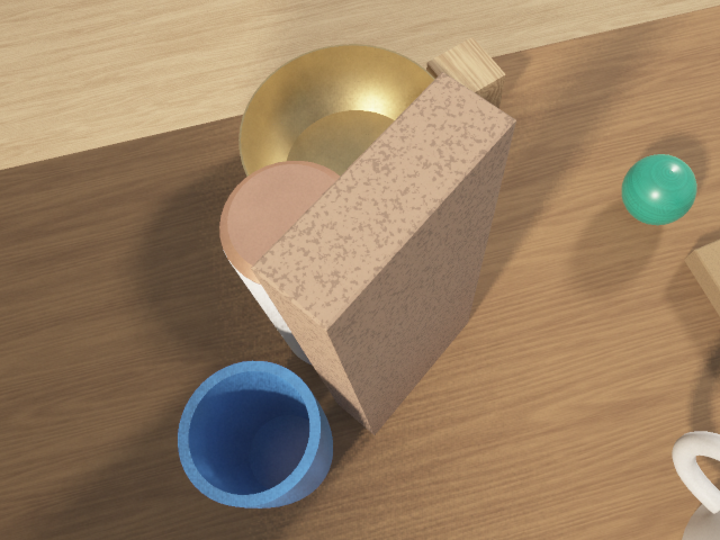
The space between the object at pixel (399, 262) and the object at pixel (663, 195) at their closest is 110 millimetres.
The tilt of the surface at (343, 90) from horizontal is 55 deg.
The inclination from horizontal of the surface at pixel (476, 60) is 0 deg.
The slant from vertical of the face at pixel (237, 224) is 90 deg.
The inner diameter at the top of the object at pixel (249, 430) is 49 millimetres.
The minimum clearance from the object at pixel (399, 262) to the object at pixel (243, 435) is 7 millimetres.
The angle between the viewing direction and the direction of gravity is 22 deg.
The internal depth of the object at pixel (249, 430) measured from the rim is 81 millimetres.
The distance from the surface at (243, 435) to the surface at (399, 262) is 190 millimetres.
